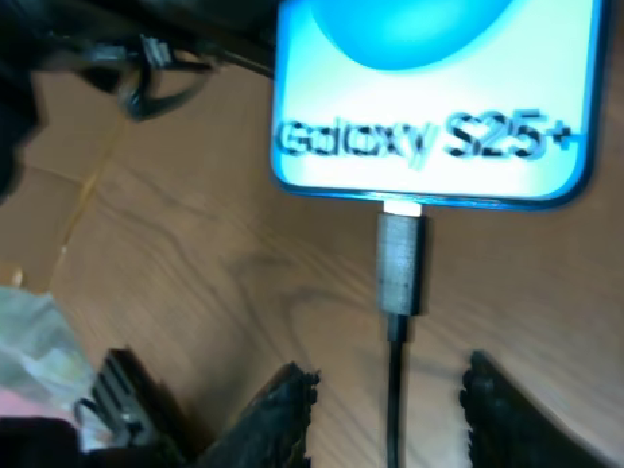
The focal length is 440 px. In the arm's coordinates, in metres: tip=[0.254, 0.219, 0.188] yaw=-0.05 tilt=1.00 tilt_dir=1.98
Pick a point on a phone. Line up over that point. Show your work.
Phone: pixel (437, 88)
Spot straight below the gripper: (573, 421)
Offset right in the picture ≈ 0.028 m (measured in the arm's xy plane; from this camera angle, the point appears left of the landing spot)
Offset up in the picture ≈ 0.057 m
Picture right, in the arm's axes = (cos(yaw), sin(yaw)) = (cos(-0.05), sin(-0.05)) = (0.999, -0.050)
Picture up, in the arm's axes = (-sin(yaw), cos(yaw)) = (0.050, 0.999)
Move = offset right × picture right + offset up × picture up = 0.028 × (0.999, -0.050) + 0.057 × (0.050, 0.999) = (0.031, 0.056) m
New position = tip + move = (0.254, 0.219) + (0.031, 0.056) = (0.285, 0.275) m
Distance to move = √(0.031² + 0.056²) = 0.064 m
Lined up to begin with (within 0.02 m)? 0.064 ≥ 0.02, so no
